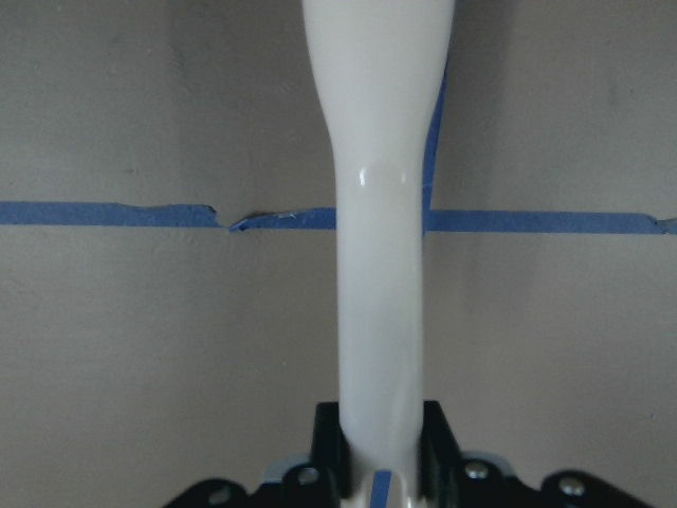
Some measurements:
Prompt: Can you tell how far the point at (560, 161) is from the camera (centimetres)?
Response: 19.7

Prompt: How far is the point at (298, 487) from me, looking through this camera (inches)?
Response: 4.3

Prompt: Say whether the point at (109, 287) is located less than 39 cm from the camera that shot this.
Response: Yes

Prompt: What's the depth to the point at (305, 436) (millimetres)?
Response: 257

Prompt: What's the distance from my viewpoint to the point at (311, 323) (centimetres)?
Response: 22.5

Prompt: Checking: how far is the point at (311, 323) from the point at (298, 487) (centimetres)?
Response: 11.8

